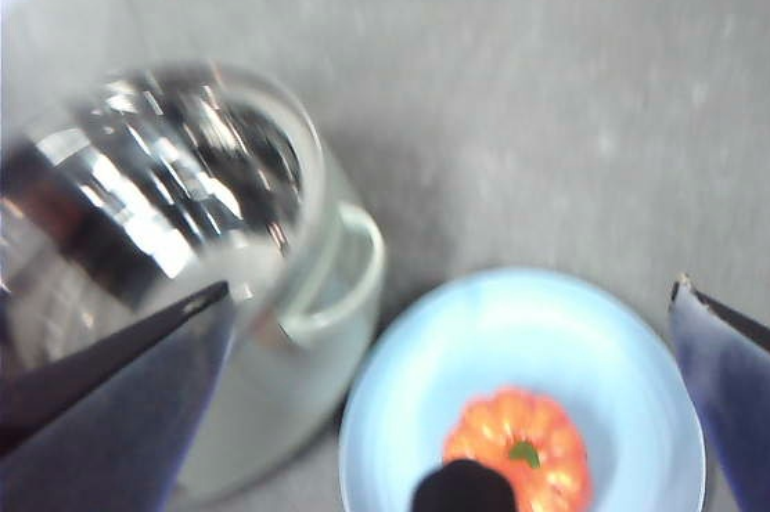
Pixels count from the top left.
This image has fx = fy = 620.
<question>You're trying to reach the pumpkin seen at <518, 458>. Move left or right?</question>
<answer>right</answer>
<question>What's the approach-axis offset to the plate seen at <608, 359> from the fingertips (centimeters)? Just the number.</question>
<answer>19.8</answer>
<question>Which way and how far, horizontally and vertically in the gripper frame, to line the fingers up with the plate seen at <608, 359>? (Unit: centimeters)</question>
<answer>right 9.4 and down 16.7</answer>
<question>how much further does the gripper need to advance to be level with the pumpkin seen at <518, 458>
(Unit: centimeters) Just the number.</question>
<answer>11.9</answer>
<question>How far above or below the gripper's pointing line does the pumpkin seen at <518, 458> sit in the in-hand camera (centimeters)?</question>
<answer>down 16.4</answer>
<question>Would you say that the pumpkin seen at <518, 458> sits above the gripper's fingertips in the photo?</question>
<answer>no</answer>
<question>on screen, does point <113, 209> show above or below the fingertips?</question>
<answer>above</answer>
